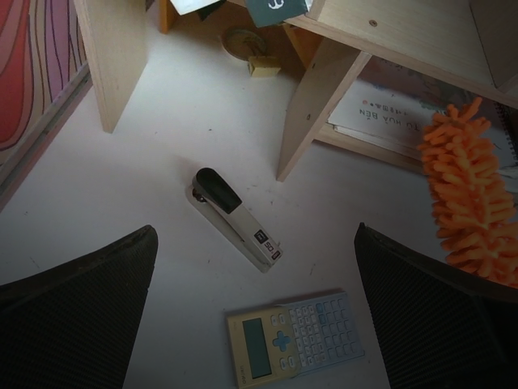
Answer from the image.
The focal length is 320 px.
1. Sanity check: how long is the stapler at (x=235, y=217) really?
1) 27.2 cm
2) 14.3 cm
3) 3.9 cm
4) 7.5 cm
2
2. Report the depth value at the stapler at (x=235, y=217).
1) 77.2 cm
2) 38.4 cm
2
